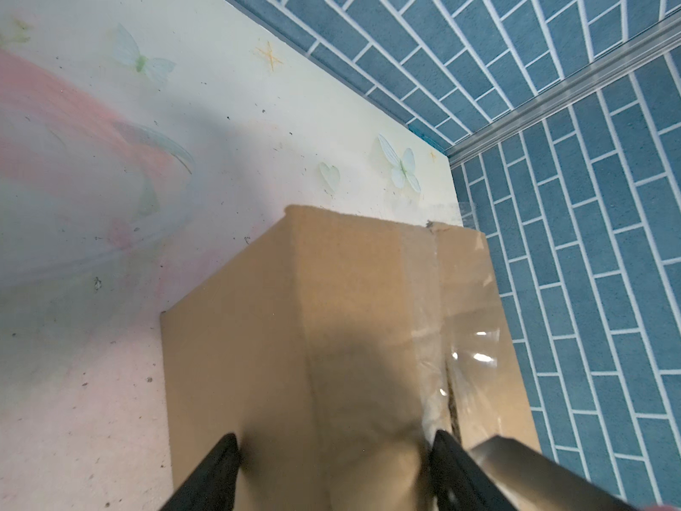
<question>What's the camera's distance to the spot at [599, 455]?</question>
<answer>489 mm</answer>
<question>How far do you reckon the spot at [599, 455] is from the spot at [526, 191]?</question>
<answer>473 mm</answer>
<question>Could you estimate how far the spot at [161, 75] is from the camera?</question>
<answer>245 mm</answer>
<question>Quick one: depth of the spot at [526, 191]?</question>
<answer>621 mm</answer>
